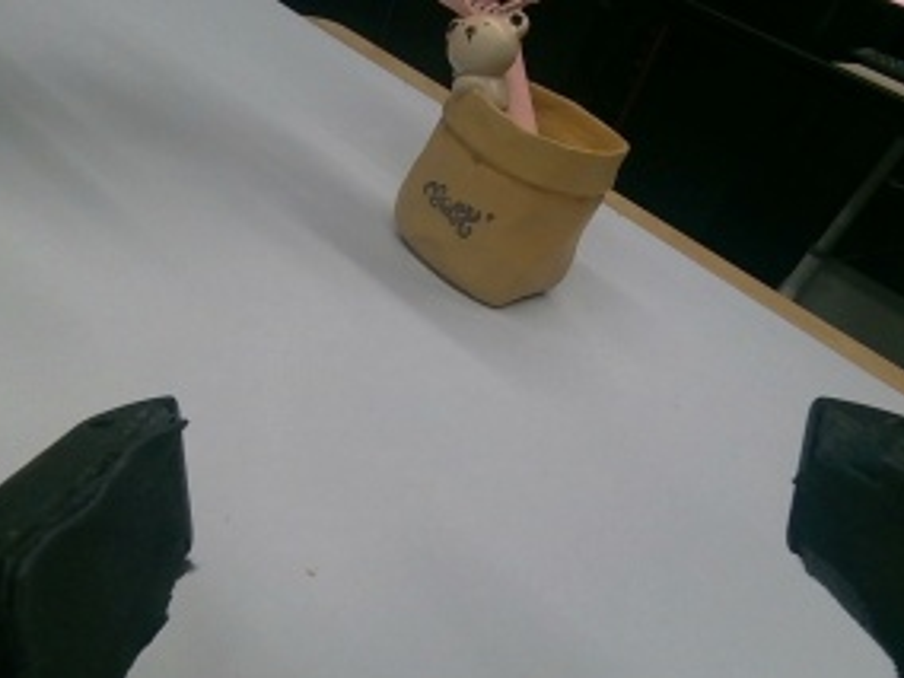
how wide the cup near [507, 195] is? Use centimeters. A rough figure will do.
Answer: 8 cm.
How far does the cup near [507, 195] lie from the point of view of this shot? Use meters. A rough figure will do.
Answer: 0.28 m.
